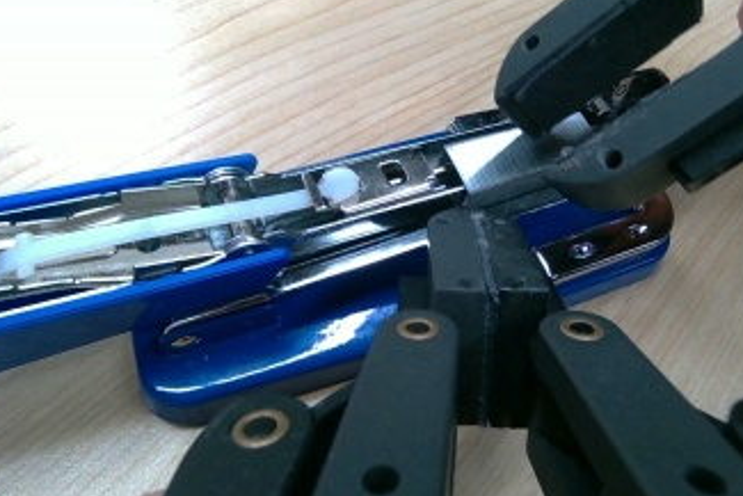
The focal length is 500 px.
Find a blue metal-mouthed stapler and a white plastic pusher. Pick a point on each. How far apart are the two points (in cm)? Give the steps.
Blue metal-mouthed stapler: pixel (252, 300), depth ≈ 9.7 cm
White plastic pusher: pixel (35, 250), depth ≈ 7.8 cm
Difference across the image ≈ 3.0 cm
Depth difference = 9.7 − 7.8 = 1.9 cm
Total distance = √(difference across the image² + depth difference²) = √(3.0² + 1.9²) = 3.6 cm
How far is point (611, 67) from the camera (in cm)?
10.0
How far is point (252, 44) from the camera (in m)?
0.165
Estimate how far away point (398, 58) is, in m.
0.173
